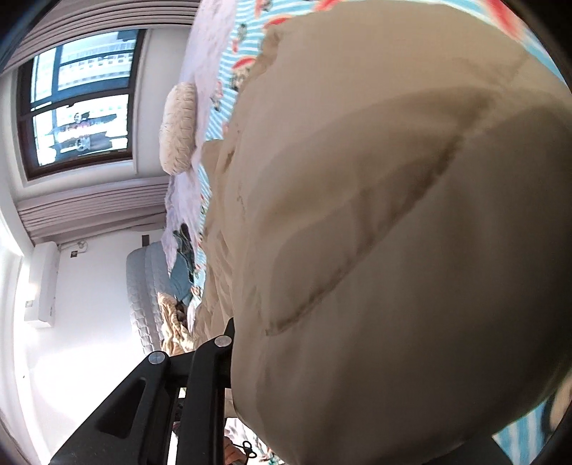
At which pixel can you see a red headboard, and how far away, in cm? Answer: no red headboard visible
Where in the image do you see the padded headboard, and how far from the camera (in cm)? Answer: (142, 297), 140.6 centimeters
